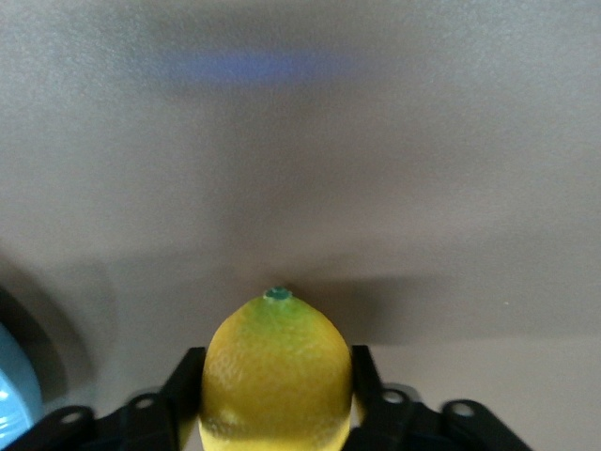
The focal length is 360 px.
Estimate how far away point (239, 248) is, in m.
0.154
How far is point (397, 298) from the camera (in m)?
0.155
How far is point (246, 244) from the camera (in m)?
0.152
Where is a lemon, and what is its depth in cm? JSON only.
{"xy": [276, 389], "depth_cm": 11.8}
